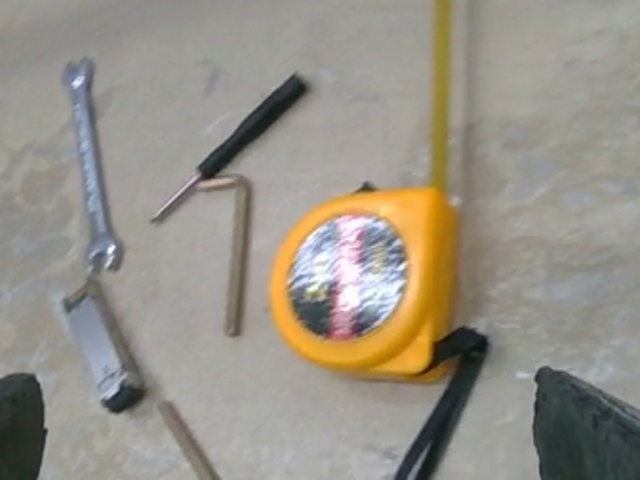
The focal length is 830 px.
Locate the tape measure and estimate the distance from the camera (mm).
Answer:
[364, 279], 247 mm

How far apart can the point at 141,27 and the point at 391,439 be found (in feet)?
0.707

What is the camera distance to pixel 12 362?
0.338 meters

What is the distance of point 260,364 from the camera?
0.280m

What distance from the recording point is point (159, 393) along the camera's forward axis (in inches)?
11.65

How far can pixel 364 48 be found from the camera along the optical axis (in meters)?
0.300

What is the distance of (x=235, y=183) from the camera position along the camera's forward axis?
1.010 feet

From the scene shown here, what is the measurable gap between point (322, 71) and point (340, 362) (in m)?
0.117

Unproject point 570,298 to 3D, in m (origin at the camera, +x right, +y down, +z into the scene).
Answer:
(0.071, 0.017, 0.237)

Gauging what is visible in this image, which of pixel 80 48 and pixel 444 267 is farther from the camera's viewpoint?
pixel 80 48

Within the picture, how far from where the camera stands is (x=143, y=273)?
317 mm

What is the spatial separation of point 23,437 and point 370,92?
192 millimetres

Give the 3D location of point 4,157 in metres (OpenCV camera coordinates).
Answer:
(-0.147, -0.039, 0.381)

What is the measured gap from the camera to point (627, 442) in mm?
106

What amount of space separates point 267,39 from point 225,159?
0.052 m

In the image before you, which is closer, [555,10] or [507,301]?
[507,301]

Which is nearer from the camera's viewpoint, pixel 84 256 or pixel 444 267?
pixel 444 267

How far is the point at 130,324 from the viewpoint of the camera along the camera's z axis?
0.313m
